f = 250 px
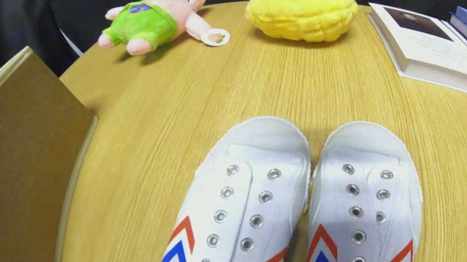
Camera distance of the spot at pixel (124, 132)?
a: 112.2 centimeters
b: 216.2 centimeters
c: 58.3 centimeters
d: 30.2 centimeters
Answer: d
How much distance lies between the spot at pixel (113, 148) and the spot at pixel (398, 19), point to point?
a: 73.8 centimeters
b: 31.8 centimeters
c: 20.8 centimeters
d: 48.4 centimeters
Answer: d
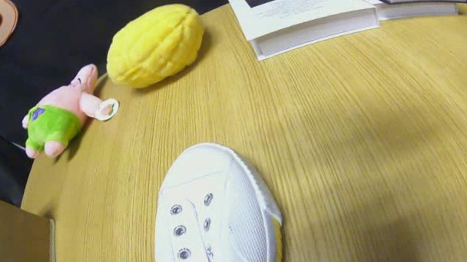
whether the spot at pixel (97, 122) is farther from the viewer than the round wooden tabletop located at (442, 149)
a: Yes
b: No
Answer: a
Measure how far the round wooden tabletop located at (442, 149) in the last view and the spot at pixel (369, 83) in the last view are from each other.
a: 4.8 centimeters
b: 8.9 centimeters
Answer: b
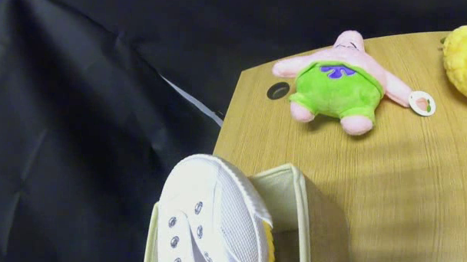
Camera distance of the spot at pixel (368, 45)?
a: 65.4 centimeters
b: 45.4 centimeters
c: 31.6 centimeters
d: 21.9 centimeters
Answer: b
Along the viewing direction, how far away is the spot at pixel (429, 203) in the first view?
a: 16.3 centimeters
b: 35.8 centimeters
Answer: a
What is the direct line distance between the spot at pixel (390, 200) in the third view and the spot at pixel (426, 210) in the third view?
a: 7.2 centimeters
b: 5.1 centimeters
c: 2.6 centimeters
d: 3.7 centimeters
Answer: b
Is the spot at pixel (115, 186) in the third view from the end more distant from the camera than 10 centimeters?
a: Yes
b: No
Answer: a
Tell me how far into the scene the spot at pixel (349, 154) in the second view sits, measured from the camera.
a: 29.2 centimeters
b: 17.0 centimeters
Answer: b
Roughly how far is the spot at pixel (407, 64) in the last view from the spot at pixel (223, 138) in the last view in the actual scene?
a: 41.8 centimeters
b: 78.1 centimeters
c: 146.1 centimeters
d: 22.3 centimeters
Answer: a
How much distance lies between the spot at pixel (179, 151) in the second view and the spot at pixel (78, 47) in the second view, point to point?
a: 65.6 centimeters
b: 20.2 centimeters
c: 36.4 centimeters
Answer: a
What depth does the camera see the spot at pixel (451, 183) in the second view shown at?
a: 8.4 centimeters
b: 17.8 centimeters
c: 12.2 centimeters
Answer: c
